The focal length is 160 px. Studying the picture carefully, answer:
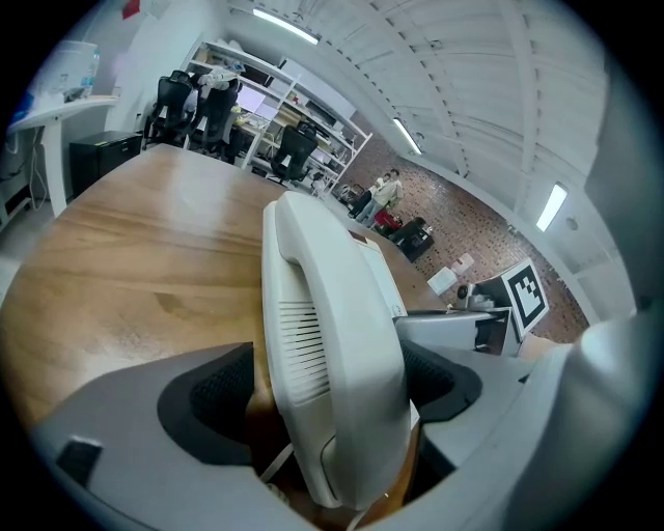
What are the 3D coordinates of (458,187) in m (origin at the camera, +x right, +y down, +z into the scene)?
(2.906, -1.722, 2.761)

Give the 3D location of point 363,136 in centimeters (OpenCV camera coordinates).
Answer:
(72.5, -273.9, 279.9)

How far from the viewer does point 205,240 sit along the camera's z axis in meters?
0.14

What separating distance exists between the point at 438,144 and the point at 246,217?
4323 mm

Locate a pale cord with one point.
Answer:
(277, 460)

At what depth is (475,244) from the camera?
2.42 meters

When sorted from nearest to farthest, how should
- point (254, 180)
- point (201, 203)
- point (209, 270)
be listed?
point (209, 270)
point (201, 203)
point (254, 180)

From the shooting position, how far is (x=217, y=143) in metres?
1.33

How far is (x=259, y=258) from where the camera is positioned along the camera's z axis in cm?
17.0

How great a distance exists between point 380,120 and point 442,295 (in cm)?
430.1

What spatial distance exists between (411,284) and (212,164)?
63.1cm

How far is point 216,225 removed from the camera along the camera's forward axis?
6.29 inches

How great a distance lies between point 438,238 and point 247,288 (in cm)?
381.7

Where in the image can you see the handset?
[332, 353]

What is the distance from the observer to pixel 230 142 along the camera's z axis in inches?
54.36

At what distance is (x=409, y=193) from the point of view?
366.8 cm

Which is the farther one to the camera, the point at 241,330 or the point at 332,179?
the point at 332,179

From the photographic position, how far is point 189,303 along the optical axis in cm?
9.2

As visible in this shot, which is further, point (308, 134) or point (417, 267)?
point (417, 267)
